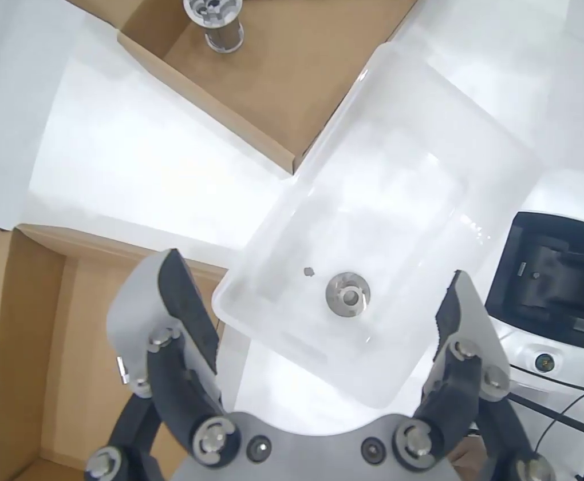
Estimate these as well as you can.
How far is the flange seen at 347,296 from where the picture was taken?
Approximately 0.335 m.
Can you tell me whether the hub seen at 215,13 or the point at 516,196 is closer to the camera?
The hub seen at 215,13.
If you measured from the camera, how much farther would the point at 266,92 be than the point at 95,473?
Approximately 0.272 m.
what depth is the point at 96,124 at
Approximately 0.324 m.
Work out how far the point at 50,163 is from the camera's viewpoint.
Approximately 0.323 m.
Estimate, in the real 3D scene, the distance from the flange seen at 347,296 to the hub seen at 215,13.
Approximately 0.339 m.
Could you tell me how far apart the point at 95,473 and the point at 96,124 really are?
Approximately 0.372 m.
